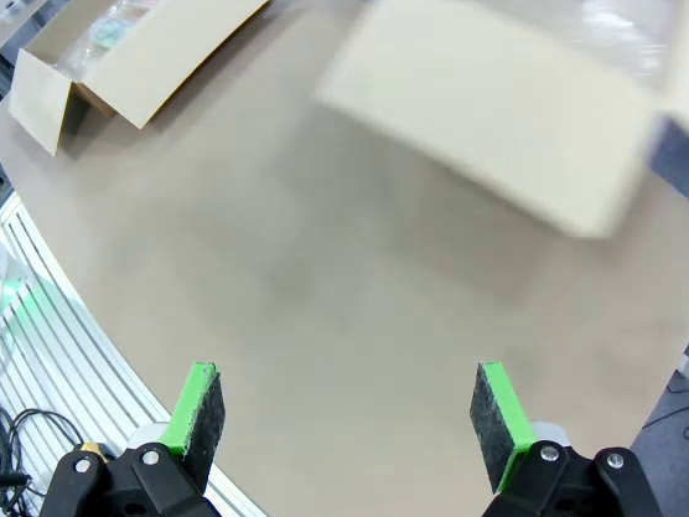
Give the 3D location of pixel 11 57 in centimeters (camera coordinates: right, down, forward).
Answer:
(-156.9, -94.7, 155.1)

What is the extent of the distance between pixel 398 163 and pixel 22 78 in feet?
2.165

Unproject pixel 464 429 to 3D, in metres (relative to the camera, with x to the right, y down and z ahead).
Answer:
(0.118, 0.170, 0.415)

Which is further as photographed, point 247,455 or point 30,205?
point 30,205

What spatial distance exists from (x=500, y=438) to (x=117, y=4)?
987 mm

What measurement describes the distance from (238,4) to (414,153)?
0.334 meters

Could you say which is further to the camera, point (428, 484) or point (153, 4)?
point (153, 4)

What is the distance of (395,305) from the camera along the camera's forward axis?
46.5cm

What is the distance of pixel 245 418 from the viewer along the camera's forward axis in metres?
0.453

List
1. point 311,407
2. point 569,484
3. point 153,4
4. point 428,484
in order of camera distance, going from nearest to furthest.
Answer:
point 569,484 < point 428,484 < point 311,407 < point 153,4

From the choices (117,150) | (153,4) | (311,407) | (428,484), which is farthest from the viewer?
(153,4)

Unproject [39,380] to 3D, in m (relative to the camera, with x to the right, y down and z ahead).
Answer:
(-0.554, 0.217, 0.663)

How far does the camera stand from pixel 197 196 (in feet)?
1.796

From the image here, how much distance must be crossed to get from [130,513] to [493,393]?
10.2cm

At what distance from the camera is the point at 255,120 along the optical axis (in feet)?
1.843

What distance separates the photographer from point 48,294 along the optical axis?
2.340 ft

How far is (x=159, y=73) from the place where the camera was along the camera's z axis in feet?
1.749

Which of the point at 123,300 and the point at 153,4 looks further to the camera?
the point at 153,4

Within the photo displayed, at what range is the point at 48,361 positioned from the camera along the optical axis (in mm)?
673

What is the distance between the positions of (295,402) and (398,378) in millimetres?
110

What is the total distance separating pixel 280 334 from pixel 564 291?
1.012 ft

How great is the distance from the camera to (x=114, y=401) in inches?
25.12

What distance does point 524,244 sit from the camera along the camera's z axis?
464 mm
